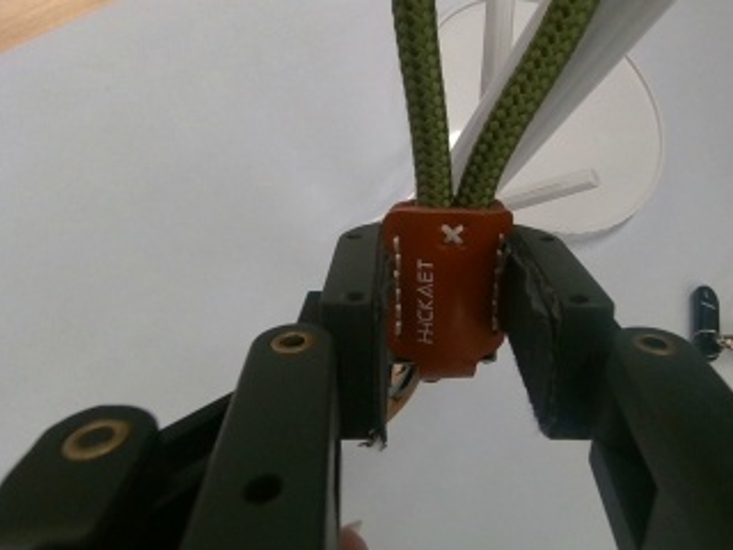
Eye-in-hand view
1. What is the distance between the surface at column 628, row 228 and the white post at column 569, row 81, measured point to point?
9.5 inches
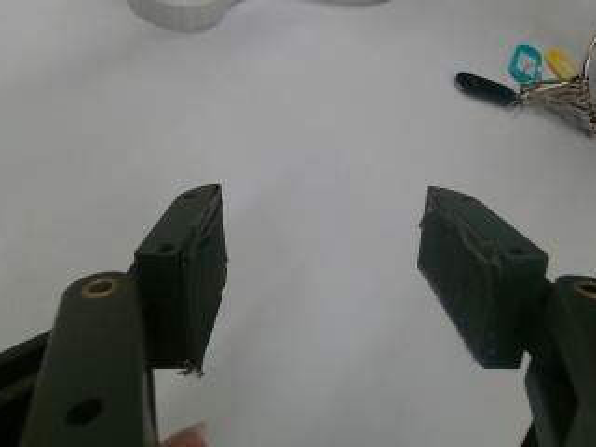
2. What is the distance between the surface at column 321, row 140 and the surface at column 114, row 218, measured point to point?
4.4 inches
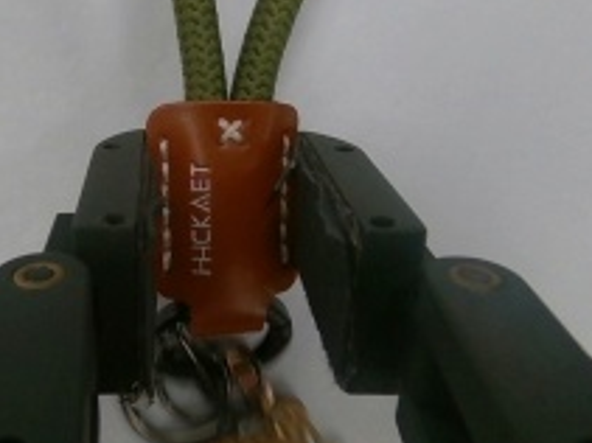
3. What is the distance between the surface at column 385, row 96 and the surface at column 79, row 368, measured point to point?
4.0 inches
